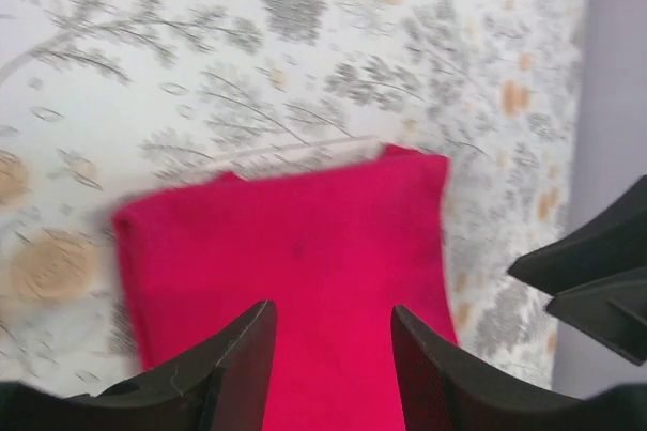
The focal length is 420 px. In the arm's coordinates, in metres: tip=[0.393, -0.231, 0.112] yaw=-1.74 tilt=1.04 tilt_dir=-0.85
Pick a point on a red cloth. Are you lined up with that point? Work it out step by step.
Red cloth: at (338, 245)
Spot straight below the gripper: (212, 282)
Gap right in the picture ≈ 0.084 m
Gap up in the picture ≈ 0.011 m
Picture right, in the arm's axes = (cos(yaw), sin(yaw)) = (cos(-1.74), sin(-1.74)) = (-0.168, -0.986)
Picture up, in the arm's axes = (-sin(yaw), cos(yaw)) = (0.986, -0.168)
Move = gap right · picture right + gap up · picture up = 0.084 · (-0.168, -0.986) + 0.011 · (0.986, -0.168) = (-0.003, -0.085) m
New position = tip + move = (0.393, -0.231) + (-0.003, -0.085) = (0.390, -0.316) m
Distance to move = √((-0.003)² + (-0.085)²) = 0.085 m
Lined up (within 0.02 m)? 0.085 ≥ 0.02, so no
